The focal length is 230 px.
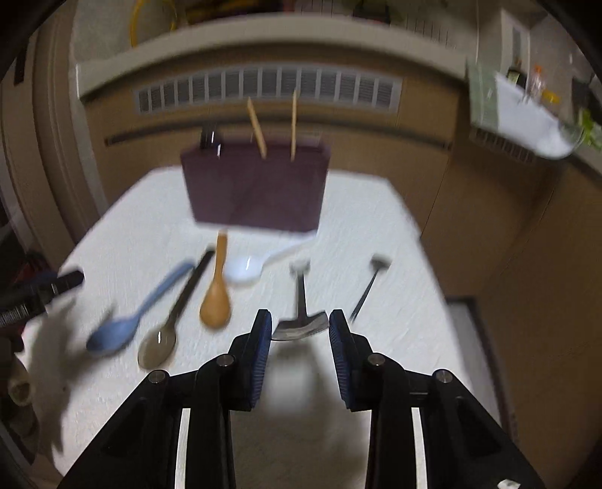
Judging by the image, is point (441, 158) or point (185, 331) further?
point (441, 158)

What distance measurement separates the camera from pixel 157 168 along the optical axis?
1.565 feet

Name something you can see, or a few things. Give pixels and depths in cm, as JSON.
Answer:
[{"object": "thin ball-ended spoon", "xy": [371, 280], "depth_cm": 25.0}, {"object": "blue spoon", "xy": [113, 335], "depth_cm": 16.1}, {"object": "dark translucent spoon", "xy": [158, 342], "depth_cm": 16.7}, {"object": "metal shovel-shaped spoon", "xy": [301, 297], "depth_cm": 22.8}, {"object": "purple caddy", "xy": [256, 192], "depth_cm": 26.4}, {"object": "wooden spoon", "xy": [215, 305], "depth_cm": 20.3}]

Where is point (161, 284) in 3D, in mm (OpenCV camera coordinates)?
(-153, 32, 222)

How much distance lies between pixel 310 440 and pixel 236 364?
0.112 m

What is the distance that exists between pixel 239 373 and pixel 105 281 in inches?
10.60

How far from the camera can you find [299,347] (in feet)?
0.617

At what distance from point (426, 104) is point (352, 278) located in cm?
40.9

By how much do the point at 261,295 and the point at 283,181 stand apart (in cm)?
12.6

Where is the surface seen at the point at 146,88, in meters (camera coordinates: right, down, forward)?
(-0.349, -0.380, 0.333)

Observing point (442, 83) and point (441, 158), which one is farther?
point (441, 158)

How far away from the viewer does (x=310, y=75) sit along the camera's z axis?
343mm

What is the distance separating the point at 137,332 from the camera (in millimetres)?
178

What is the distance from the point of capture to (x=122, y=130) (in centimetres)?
39.6

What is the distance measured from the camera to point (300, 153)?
11.67 inches

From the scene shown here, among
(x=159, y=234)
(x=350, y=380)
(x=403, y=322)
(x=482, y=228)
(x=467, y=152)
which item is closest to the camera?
(x=350, y=380)

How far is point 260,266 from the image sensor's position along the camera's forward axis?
0.844 feet

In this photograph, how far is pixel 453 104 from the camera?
336 millimetres
